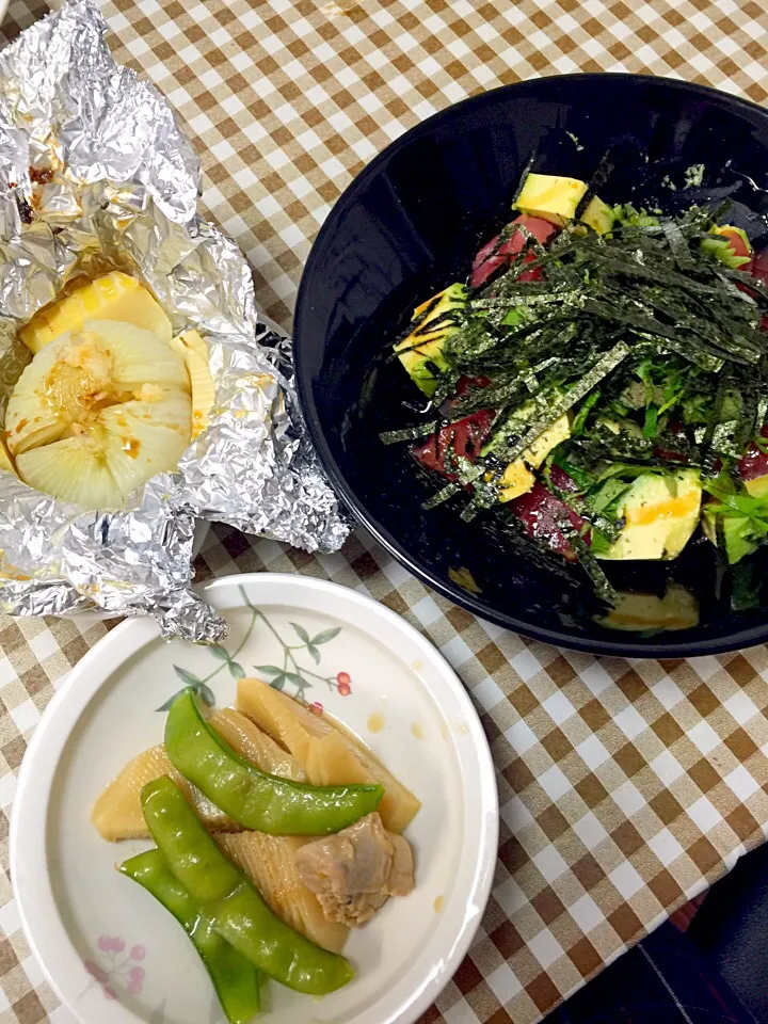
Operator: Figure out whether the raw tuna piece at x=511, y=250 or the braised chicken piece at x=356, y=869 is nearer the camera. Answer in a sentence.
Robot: Of the two, the braised chicken piece at x=356, y=869 and the raw tuna piece at x=511, y=250, the one nearest the camera is the braised chicken piece.
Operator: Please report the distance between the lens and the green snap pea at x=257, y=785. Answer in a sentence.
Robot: From the viewpoint of this photo, the green snap pea at x=257, y=785 is 36.7 centimetres away.
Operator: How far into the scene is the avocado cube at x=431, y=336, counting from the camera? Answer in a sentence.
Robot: The camera is separated from the avocado cube at x=431, y=336 by 39.8 centimetres.
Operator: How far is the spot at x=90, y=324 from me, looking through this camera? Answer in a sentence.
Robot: The range from the camera to the spot at x=90, y=324 is 40.8 centimetres.
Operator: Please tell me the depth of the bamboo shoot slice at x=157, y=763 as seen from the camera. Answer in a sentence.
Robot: Along the camera's viewing axis, the bamboo shoot slice at x=157, y=763 is 38.1 centimetres out.
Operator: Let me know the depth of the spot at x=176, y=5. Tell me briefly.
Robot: The spot at x=176, y=5 sits 49.8 centimetres from the camera.
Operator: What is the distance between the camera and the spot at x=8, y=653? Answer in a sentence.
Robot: The camera sees the spot at x=8, y=653 at a depth of 40.7 centimetres.
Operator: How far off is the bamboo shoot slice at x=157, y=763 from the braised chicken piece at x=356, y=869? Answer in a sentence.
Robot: As the crow flies, the braised chicken piece at x=356, y=869 to the bamboo shoot slice at x=157, y=763 is 7.5 centimetres.
